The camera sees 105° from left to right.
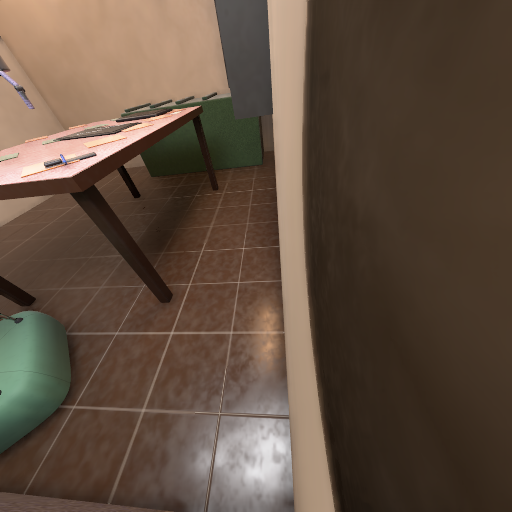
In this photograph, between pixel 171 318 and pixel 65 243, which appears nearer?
pixel 171 318

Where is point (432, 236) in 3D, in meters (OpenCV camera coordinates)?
(0.119, -0.013, 0.130)

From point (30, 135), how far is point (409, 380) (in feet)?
13.235

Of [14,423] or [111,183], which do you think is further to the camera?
[111,183]

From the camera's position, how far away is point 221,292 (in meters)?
1.097

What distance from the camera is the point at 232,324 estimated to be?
94.8 centimetres

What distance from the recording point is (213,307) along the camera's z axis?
103.2 cm

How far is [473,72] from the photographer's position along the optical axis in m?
0.098

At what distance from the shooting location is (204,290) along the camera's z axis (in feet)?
3.684

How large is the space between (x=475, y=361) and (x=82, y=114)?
4113mm

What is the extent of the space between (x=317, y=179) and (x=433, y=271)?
1.318 ft

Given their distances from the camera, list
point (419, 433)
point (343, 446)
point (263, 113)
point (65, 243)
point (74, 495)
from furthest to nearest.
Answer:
point (65, 243), point (74, 495), point (263, 113), point (343, 446), point (419, 433)

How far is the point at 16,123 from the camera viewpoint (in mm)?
2287

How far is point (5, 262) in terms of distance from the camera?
1592 mm

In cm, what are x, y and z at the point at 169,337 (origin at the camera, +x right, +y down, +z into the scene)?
(-42.0, 39.6, 94.0)

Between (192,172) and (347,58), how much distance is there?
266.1 cm

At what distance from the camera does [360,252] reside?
0.247 meters

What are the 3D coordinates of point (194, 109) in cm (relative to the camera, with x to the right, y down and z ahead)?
(-47.9, -114.0, 150.7)

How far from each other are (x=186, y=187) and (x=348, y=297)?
2345 mm

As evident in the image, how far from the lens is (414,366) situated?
15.6 centimetres

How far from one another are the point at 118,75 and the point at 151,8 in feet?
2.591

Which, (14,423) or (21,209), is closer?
(14,423)

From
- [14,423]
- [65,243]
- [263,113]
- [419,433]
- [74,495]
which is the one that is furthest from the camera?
[65,243]
